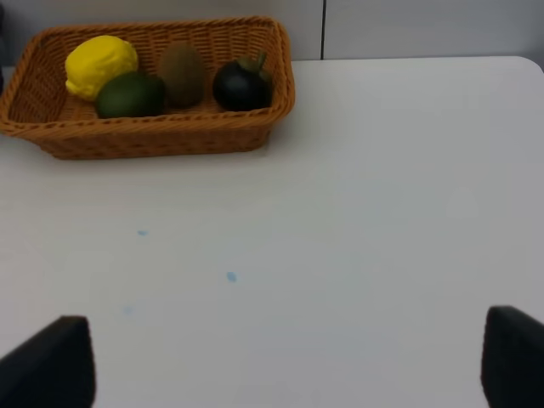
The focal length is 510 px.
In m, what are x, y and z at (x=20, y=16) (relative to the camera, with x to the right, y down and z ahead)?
(-0.305, -0.234, 0.633)

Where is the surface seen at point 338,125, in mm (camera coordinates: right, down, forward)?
(81, -97, 604)

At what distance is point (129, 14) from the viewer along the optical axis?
0.637m

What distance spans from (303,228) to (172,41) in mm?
293

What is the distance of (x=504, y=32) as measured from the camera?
0.673m

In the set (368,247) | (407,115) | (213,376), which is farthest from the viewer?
(407,115)

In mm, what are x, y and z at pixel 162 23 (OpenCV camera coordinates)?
(-126, -217, 607)

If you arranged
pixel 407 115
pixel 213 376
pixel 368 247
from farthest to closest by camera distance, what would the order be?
1. pixel 407 115
2. pixel 368 247
3. pixel 213 376

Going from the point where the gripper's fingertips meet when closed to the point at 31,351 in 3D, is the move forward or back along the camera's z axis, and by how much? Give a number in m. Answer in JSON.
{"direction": "back", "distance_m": 0.022}

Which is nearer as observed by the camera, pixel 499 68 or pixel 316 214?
pixel 316 214

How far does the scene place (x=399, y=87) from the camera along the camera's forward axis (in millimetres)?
652

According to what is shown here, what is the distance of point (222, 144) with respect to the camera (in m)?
0.554

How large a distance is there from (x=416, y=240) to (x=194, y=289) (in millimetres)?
210

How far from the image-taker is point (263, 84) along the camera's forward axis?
55.4 centimetres

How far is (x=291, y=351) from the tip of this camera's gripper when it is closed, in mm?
300

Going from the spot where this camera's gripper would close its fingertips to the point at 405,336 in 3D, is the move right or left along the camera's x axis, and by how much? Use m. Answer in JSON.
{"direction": "right", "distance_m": 0.104}

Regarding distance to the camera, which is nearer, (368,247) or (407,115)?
(368,247)

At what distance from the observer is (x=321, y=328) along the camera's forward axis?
1.381 feet

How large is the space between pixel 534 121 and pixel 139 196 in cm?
45.4

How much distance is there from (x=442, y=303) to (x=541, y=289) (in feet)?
0.286

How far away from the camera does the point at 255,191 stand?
0.531 meters

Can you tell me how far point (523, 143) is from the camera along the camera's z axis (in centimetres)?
57.2

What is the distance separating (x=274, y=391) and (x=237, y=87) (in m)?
0.312

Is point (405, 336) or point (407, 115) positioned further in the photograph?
point (407, 115)

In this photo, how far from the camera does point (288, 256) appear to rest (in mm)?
472

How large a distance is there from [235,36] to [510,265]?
0.393 meters

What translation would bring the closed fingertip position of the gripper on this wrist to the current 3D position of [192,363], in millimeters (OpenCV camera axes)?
(-65, 91, 283)
